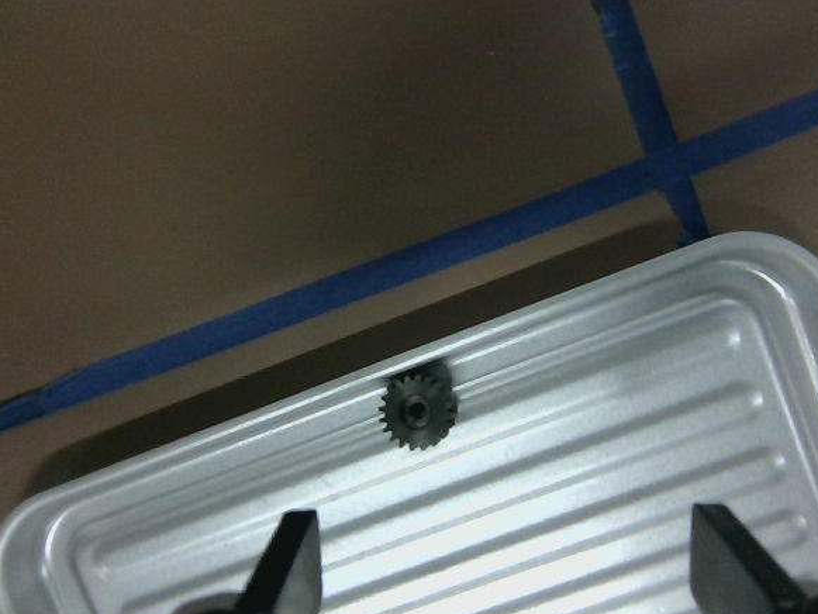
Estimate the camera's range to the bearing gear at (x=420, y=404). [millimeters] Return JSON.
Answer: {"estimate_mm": 194}
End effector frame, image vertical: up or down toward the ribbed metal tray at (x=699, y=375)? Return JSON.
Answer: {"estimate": "up"}
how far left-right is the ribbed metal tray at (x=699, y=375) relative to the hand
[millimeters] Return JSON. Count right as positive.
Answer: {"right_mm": 61}
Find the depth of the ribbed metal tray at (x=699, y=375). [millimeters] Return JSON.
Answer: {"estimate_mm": 195}
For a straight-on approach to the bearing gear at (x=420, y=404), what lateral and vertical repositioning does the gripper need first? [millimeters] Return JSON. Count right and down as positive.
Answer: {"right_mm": -22, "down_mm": -20}
